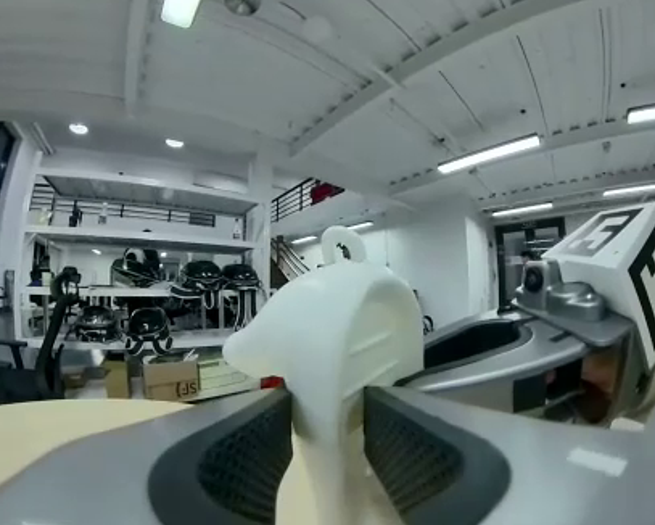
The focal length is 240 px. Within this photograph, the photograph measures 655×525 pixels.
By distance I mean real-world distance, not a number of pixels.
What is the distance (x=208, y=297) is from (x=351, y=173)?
298.1 cm

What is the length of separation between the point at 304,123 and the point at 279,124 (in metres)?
0.307

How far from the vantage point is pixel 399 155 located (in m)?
3.324

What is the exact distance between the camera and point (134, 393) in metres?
1.467

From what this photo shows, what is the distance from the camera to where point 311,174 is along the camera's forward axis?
132.34 inches

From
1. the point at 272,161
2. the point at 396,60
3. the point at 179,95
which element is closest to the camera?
the point at 396,60

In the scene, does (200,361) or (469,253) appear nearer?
(200,361)

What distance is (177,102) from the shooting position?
2071 millimetres

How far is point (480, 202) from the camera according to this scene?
15.872 ft

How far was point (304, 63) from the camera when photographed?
1.765 metres

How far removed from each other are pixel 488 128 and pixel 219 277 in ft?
11.061

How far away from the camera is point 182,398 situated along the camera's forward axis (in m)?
1.529

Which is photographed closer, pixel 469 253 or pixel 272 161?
pixel 272 161

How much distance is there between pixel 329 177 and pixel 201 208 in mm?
1924

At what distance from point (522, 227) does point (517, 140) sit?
4385 mm

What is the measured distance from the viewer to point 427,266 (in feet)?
16.095

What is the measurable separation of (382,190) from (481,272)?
2.893 metres

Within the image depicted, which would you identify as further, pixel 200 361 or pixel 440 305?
pixel 440 305

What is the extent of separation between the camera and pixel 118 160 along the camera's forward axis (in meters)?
4.606

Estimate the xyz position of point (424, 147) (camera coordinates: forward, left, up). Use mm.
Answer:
(3040, -1312, 1589)

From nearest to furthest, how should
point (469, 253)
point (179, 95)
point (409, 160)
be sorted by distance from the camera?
point (179, 95), point (409, 160), point (469, 253)

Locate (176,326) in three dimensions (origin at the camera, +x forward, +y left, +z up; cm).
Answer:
(308.2, 215.8, -88.9)

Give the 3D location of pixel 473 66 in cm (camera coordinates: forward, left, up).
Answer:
(161.7, -126.8, 173.7)
